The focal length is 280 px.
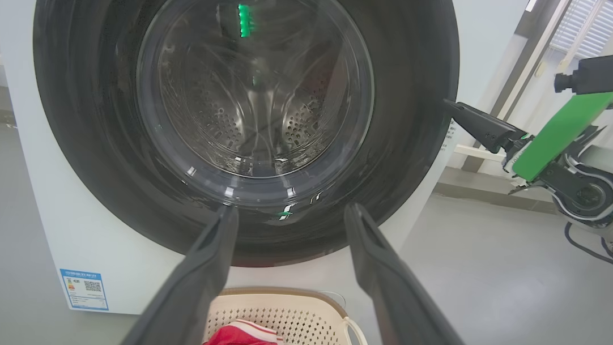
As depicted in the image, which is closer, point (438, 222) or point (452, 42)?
point (452, 42)

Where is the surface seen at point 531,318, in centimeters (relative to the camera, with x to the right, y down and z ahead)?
(64.9, 42.0, 80.5)

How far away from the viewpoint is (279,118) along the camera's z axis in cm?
39.0

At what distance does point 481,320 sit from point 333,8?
33.65 inches

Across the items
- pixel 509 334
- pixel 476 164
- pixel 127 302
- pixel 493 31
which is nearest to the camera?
pixel 493 31

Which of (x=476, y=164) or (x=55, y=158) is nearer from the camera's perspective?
(x=55, y=158)

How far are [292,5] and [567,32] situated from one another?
1.603m

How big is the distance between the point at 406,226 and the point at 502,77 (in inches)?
49.85

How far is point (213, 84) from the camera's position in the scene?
0.356 m

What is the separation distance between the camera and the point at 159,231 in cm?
37.7

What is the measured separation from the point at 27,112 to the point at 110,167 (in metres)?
0.119

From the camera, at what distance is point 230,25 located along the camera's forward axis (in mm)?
313

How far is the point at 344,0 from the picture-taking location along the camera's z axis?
288mm

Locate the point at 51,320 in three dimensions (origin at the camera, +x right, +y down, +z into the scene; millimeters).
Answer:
(-476, 279, 475)

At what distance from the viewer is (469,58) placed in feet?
1.166

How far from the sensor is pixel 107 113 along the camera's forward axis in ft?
1.000

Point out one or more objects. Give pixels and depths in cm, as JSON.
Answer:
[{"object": "steel drum", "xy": [254, 123], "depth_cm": 39.2}]

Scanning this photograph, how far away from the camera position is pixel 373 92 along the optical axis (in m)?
0.342
